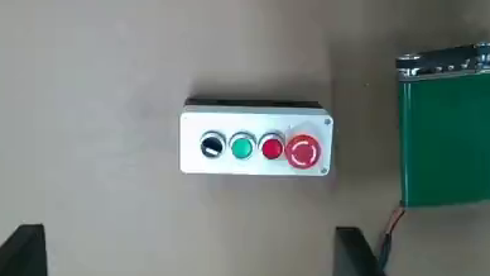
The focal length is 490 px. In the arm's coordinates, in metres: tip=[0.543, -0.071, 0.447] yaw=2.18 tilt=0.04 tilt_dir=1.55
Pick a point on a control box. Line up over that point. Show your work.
Control box: at (230, 137)
Going straight down, the gripper lands at: (205, 61)
Gap right in the picture: about 0.027 m
Gap up in the picture: about -0.078 m
Picture right, in the arm's axes = (cos(yaw), sin(yaw)) = (cos(2.18), sin(2.18)) = (-0.572, 0.820)
Picture up, in the arm's axes = (-sin(yaw), cos(yaw)) = (-0.820, -0.572)
Move = gap right * picture right + gap up * picture up = 0.027 * (-0.572, 0.820) + (-0.078) * (-0.820, -0.572) = (0.049, 0.067) m
Goal = tip + move = (0.543, -0.071) + (0.049, 0.067) = (0.592, -0.004) m
Distance to move = sqrt(0.049^2 + 0.067^2) = 0.083 m
Lined up already (within 0.02 m)? 0.083 >= 0.02, so no
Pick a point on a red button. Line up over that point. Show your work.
Red button: at (302, 151)
Going straight down, the gripper lands at: (205, 61)
Gap right in the picture: about 0.104 m
Gap up in the picture: about -0.088 m
Picture right, in the arm's axes = (cos(yaw), sin(yaw)) = (cos(2.18), sin(2.18)) = (-0.572, 0.820)
Picture up, in the arm's axes = (-sin(yaw), cos(yaw)) = (-0.820, -0.572)
Move = gap right * picture right + gap up * picture up = 0.104 * (-0.572, 0.820) + (-0.088) * (-0.820, -0.572) = (0.013, 0.136) m
Goal = tip + move = (0.543, -0.071) + (0.013, 0.136) = (0.556, 0.065) m
Distance to move = sqrt(0.013^2 + 0.136^2) = 0.137 m
Lined up already (within 0.02 m)? 0.137 >= 0.02, so no
